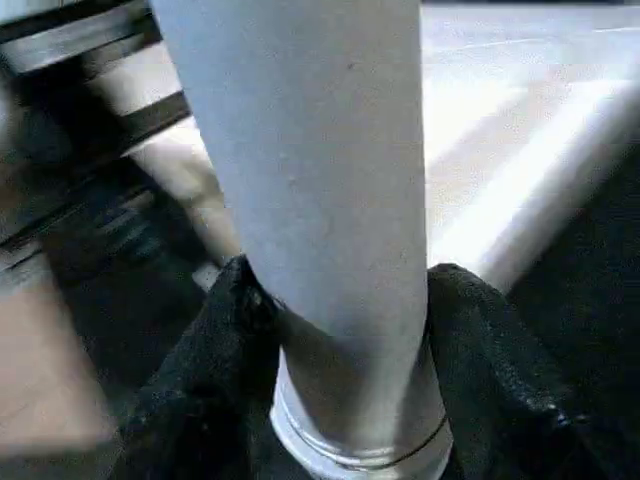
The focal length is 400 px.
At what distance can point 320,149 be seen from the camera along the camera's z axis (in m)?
0.059

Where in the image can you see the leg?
(320,200)

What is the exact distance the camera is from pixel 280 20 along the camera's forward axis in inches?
1.98

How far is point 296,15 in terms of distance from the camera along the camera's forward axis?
0.050m

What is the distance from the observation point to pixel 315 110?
2.21 inches
